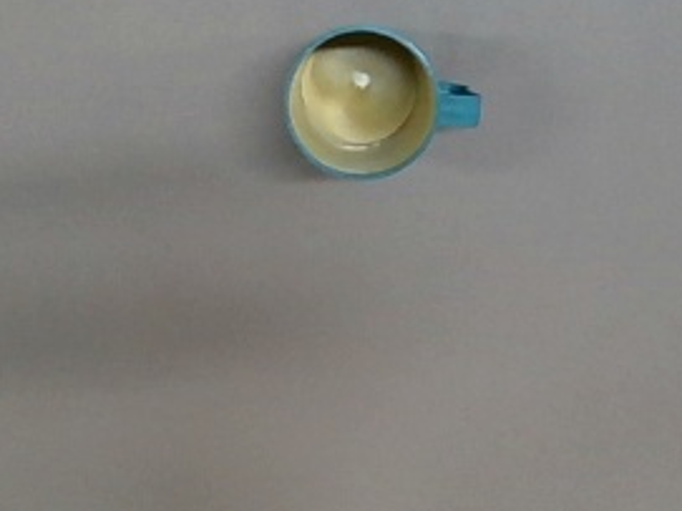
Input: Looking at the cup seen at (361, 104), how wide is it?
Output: 8.9 centimetres or so.
